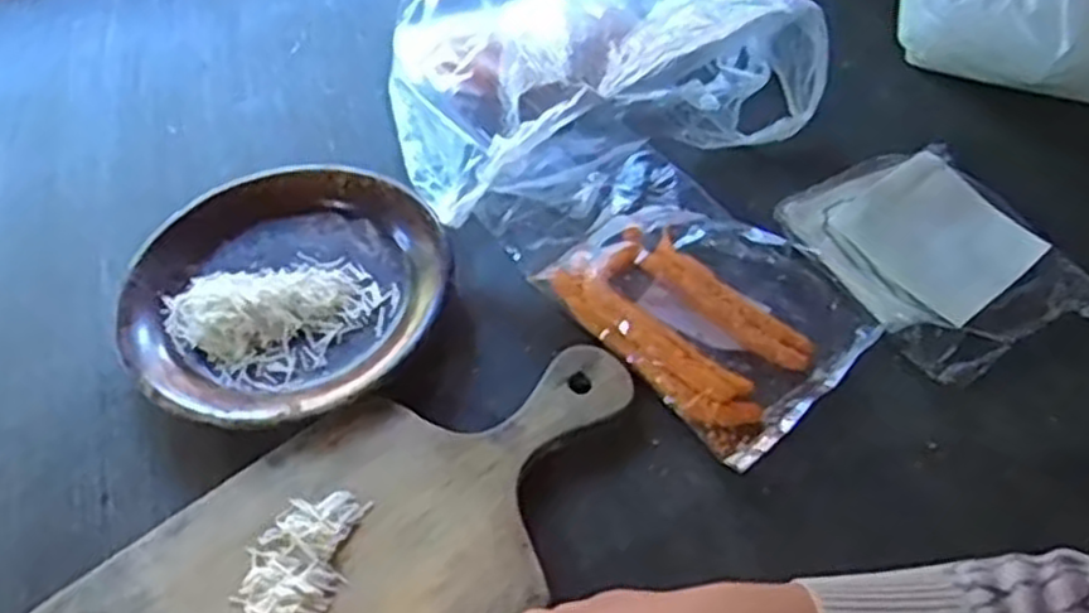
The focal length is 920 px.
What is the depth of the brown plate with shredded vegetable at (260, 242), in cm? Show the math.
Edges: (118, 297), (446, 297)
Real span ≈ 19.6 cm
Span in pixels = 446 - 118 = 328 px
Depth = focal length × real span / span in pixels = 920 × 19.6 / 328 = 55.0 cm
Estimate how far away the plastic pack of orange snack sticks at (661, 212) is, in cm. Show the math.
Edges: (536, 144), (812, 405)
Real span ≈ 23.3 cm
Span in pixels = √((812 - 536)² + (405 - 144)²) = 380 px
Depth = focal length × real span / span in pixels = 920 × 23.3 / 380 = 56.4 cm
